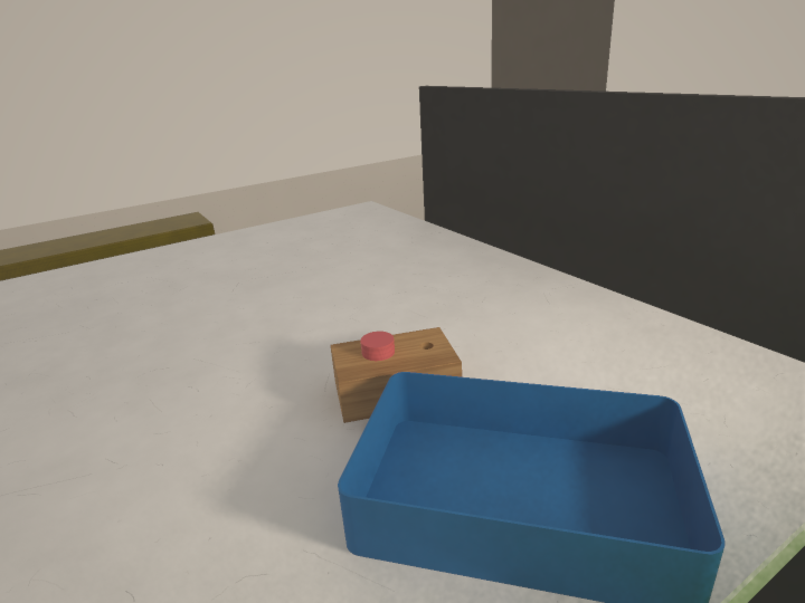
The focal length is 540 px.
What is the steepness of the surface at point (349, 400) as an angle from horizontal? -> 90°.
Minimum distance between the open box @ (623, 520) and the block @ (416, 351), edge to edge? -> 0.6 inches.
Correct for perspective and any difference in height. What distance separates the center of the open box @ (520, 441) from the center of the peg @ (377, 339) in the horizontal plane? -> 7.3 inches.
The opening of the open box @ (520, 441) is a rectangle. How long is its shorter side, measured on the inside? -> 5.7 inches.
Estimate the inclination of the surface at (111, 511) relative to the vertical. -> 90°.
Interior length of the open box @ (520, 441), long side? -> 8.9 inches.
